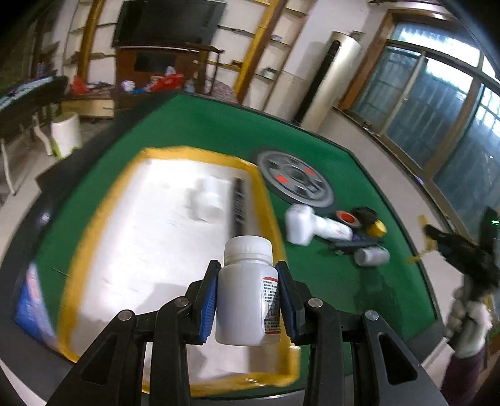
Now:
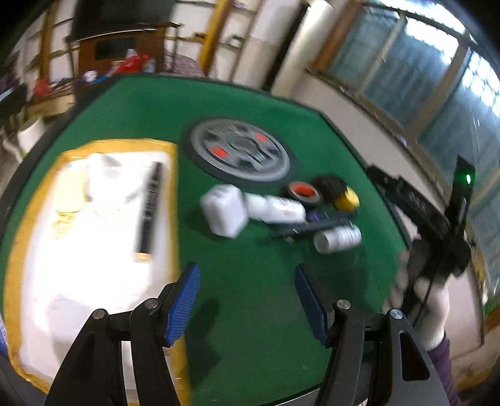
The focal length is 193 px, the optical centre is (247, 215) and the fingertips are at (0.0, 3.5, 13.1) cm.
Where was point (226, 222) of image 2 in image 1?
[303, 233]
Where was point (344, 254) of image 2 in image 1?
[375, 269]
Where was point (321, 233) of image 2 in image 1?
[361, 249]
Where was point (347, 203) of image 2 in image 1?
[377, 230]
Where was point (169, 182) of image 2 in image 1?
[253, 195]
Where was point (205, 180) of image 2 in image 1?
[275, 199]
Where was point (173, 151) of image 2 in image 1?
[256, 171]
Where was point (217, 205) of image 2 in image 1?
[298, 219]
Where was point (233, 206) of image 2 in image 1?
[308, 221]
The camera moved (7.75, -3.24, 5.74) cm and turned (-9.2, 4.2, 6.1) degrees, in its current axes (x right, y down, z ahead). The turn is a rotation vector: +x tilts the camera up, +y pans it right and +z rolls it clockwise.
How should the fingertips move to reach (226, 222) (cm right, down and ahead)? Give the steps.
Same point in image 1: (303, 233)
Lens distortion: small
With the camera's turn undone = (303, 233) rotated by (9.2, -4.2, -6.1) degrees = (288, 197)
Disparity in x = 288 − 226 = 62 px
Pixels from centre = 288 − 247 = 41 px
Depth = (focal length × move right − pixels from centre × move ahead) ÷ disparity = (193 × 7.75 − 41 × 5.74) ÷ 62 = (1495.75 − 235.34) ÷ 62 = 1260.41 ÷ 62 = 20.3 cm
Right of the camera = (x − centre x) × depth ÷ focal length = (226 − 247) × 20.3 ÷ 193 = -2.2 cm
Down from the camera = (y − centre y) × depth ÷ focal length = (222 − 215) × 20.3 ÷ 193 = 0.7 cm
From the fingertips = (right, down, depth) − fingertips = (-2.2, 0.7, 20.3) − (0.0, 3.5, 13.1) = (-2.2, -2.8, 7.2) cm
Between the fingers? no
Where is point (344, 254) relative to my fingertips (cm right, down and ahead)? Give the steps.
Same point in image 1: (375, 269)
Lens distortion: too large to triangulate
Depth by eye ≈ 26.7 cm
Right of the camera ≈ 15.2 cm
Down from the camera ≈ 6.1 cm
From the fingertips = (right, down, depth) − fingertips = (15.2, 6.1, 26.7) − (0.0, 3.5, 13.1) = (15.2, 2.6, 13.6) cm
Between the fingers? no
